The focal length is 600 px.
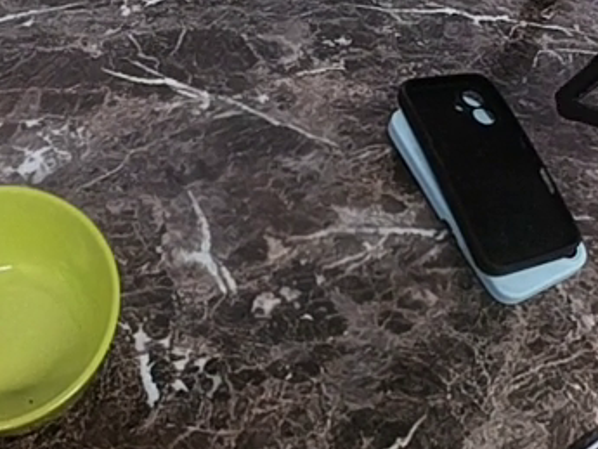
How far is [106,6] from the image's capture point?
435 mm

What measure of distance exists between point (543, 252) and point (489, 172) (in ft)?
0.206

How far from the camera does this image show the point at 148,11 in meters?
0.442

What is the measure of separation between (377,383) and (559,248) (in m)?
0.142

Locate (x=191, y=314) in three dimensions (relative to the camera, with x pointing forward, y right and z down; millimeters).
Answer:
(292, -54, 44)

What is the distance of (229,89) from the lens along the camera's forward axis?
40.1 cm

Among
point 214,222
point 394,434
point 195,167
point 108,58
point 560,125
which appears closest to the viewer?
point 394,434

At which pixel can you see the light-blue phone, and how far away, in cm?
(543, 279), 33.4 cm

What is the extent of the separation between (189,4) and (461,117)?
23.7 centimetres

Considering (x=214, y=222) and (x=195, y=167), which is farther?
(x=195, y=167)

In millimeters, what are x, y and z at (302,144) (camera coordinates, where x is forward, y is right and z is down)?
(383, 2, -51)

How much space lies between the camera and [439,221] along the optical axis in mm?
367

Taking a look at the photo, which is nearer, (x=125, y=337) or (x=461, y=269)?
(x=125, y=337)

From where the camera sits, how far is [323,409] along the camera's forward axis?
0.274m

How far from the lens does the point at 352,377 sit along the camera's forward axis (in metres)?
0.289

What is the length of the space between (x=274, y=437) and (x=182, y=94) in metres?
0.233

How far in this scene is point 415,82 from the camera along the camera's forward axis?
1.287ft

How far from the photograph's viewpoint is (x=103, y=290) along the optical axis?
0.242m
